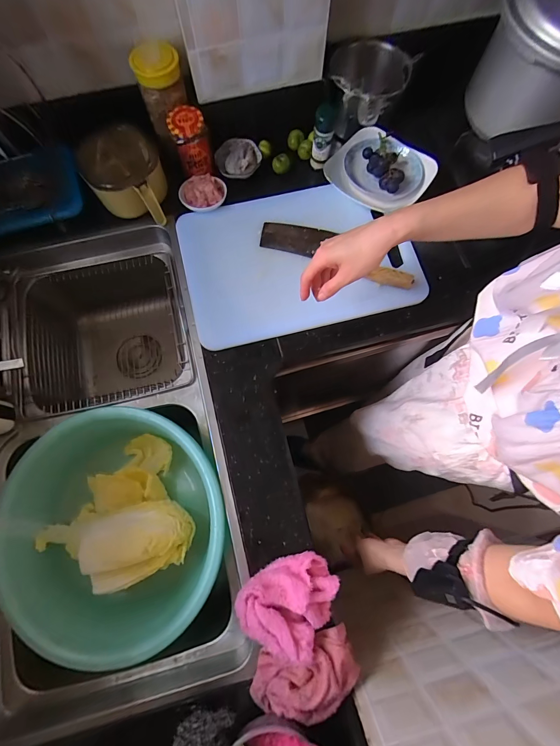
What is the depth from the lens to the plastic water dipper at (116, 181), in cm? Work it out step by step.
Opposite edges: (123, 123), (123, 219)
Physical span across the line of sight ≈ 18.7 cm
Span in pixels = 219 - 123 = 96 px
Focal length ≈ 330 px
Depth = focal length · physical span / span in pixels = 330 · 18.7 / 96 = 64.3 cm
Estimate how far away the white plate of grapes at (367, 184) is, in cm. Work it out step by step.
Opposite edges: (338, 149), (422, 195)
Physical span across the line of sight ≈ 19.0 cm
Span in pixels = √((422 - 338)² + (195 - 149)²) = 96 px
Depth = focal length · physical span / span in pixels = 330 · 19.0 / 96 = 65.3 cm
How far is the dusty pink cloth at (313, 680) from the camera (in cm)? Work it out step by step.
Opposite edges: (252, 699), (357, 664)
Physical span across the line of sight ≈ 15.3 cm
Span in pixels = √((357 - 252)² + (699 - 664)²) = 111 px
Depth = focal length · physical span / span in pixels = 330 · 15.3 / 111 = 45.5 cm
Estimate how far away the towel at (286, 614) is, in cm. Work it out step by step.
Opposite edges: (311, 550), (265, 651)
Physical span across the line of sight ≈ 16.0 cm
Span in pixels = √((311 - 265)² + (651 - 550)²) = 111 px
Depth = focal length · physical span / span in pixels = 330 · 16.0 / 111 = 47.6 cm
